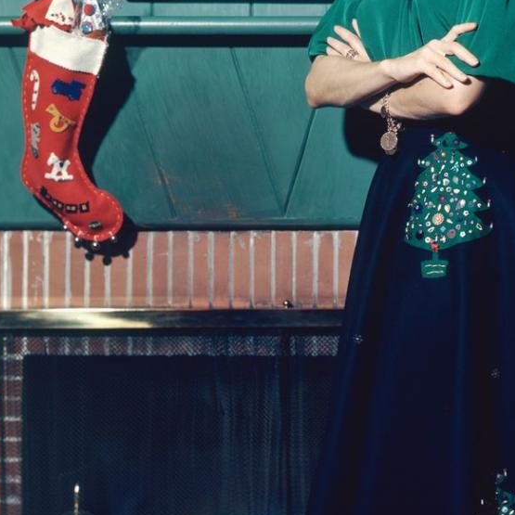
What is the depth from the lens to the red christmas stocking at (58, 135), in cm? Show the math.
Opposite edges: (56, 27), (79, 241)
Physical span across the line of sight ≈ 37.5 cm
Apparent span = √((79 − 56)² + (241 − 27)²) = 215 px
Focal length ≈ 1320 px
Depth = focal length × physical span / apparent span = 1320 × 37.5 / 215 = 230.2 cm
